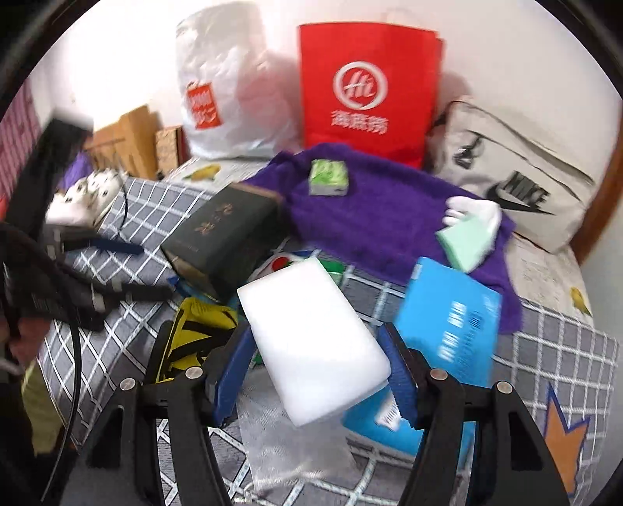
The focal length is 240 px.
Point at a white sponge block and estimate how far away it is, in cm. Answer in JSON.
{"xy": [325, 362], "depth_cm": 9.7}
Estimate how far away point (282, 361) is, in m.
0.10
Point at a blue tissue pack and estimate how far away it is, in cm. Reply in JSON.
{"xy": [448, 315], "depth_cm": 15.6}
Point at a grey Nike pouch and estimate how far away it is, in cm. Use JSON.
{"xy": [490, 151], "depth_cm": 27.0}
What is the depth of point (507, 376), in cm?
16.6
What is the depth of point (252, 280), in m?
0.25
